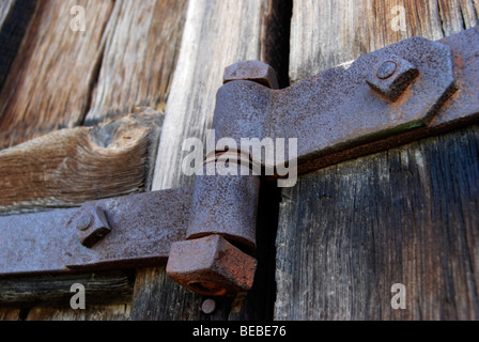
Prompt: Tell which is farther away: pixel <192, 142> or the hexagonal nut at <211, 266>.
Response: Pixel <192, 142>

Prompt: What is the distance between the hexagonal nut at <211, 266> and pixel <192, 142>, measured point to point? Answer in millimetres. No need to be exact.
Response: 139mm

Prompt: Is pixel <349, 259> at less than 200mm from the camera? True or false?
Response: False

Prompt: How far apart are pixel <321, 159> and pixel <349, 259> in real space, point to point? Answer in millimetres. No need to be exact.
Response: 63mm

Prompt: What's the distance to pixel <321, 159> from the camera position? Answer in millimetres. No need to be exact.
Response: 429mm

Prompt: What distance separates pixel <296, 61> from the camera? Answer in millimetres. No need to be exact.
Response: 491mm

